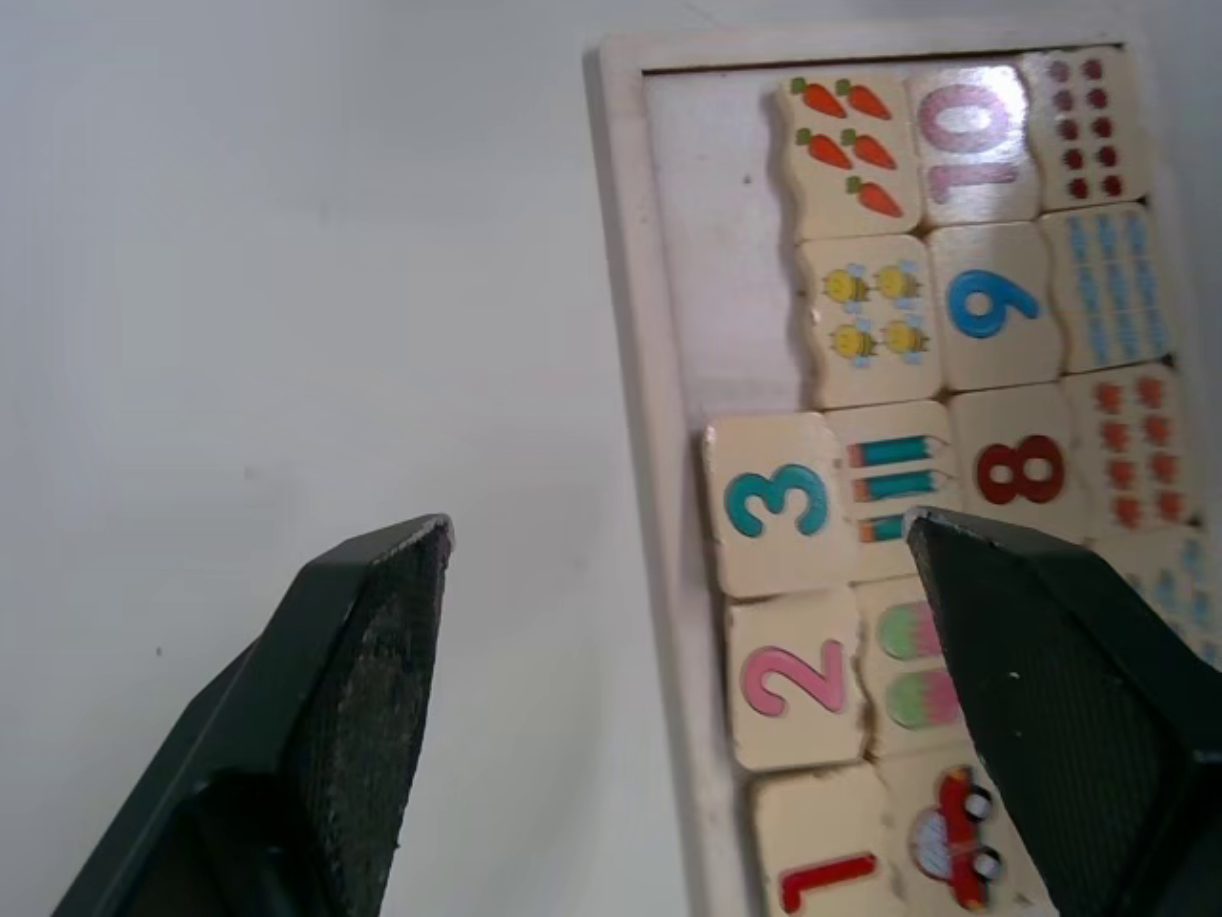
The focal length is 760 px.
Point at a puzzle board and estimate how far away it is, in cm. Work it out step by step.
Pixel: (791, 314)
Edge pixels: (648, 493), (1184, 443)
Span in the image = sqrt((1184 - 648)^2 + (493 - 443)^2) = 538 px
True span ≈ 12.2 cm
Depth = focal length * true span / span in the image = 760 * 12.2 / 538 = 17.2 cm
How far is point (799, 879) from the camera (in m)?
0.150
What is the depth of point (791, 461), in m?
0.158
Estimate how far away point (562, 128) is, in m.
0.160
